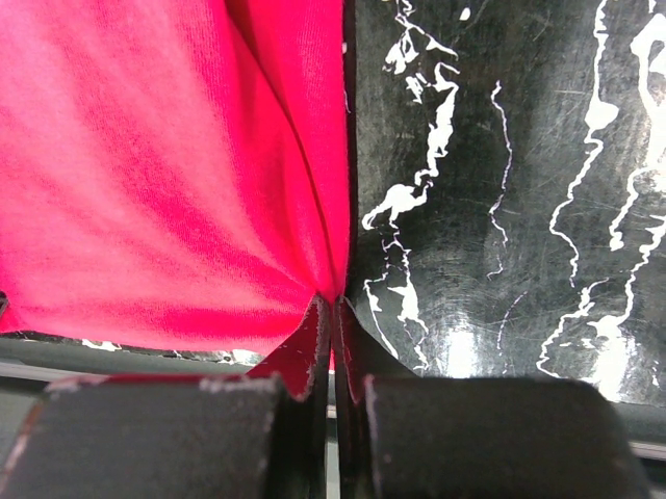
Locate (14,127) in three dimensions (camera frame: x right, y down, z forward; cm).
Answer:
(-11.2, -4.4, 13.9)

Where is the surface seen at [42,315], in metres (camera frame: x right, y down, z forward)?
(-0.137, 0.029, 0.187)

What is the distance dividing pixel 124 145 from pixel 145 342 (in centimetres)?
8.9

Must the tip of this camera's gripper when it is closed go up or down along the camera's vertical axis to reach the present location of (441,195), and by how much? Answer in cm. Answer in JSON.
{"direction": "up", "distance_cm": 3.7}

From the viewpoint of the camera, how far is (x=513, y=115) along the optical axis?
0.109 meters

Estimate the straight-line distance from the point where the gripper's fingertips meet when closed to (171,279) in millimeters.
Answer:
63

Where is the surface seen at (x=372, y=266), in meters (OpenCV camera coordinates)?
(0.012, 0.004, 0.142)

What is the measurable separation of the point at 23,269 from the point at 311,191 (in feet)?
0.453

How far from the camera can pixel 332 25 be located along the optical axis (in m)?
0.107

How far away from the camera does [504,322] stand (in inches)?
5.53

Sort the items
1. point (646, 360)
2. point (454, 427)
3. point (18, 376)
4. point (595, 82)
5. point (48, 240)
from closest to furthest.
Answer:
1. point (454, 427)
2. point (595, 82)
3. point (646, 360)
4. point (48, 240)
5. point (18, 376)

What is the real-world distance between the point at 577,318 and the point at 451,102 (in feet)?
0.270

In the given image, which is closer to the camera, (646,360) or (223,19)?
(223,19)

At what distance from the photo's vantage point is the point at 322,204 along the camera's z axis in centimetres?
12.9

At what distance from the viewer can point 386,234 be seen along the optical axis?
5.31 inches

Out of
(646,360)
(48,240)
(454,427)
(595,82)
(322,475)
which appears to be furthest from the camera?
(48,240)

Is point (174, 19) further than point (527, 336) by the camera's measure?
No

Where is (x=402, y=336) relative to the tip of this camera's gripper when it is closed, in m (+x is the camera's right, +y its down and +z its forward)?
(0.026, 0.012, 0.005)

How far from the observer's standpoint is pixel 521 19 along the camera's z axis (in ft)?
0.322

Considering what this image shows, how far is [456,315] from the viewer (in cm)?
14.4

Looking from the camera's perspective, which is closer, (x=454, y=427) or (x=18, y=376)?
(x=454, y=427)

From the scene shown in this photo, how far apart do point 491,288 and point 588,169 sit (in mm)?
46

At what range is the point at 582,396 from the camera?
3.3 cm

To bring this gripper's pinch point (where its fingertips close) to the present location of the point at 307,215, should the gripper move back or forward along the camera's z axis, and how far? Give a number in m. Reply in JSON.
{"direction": "back", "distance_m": 0.018}

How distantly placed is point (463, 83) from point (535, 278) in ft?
0.212

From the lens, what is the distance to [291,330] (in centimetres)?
15.3
